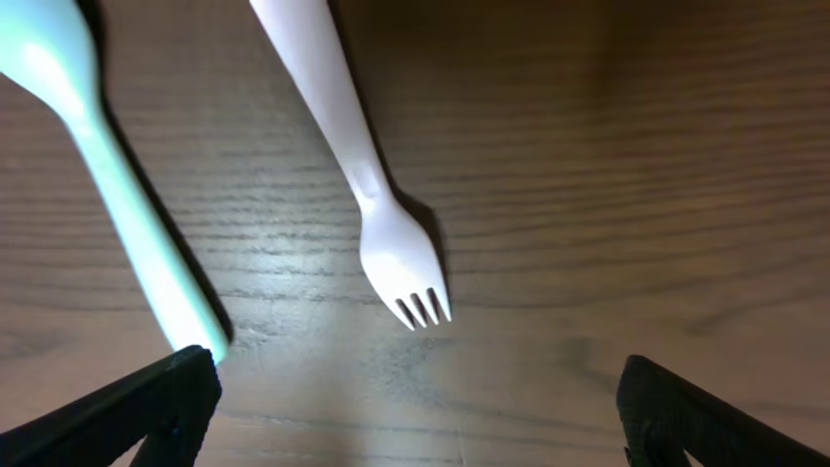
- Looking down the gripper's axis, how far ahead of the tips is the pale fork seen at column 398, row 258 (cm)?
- 5.9 centimeters.
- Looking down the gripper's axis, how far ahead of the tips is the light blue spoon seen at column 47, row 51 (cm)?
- 5.9 centimeters.
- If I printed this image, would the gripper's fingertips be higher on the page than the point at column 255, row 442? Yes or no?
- Yes.
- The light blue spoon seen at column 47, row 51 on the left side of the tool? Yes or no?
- Yes.
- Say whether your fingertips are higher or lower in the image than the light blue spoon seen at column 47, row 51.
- Lower.
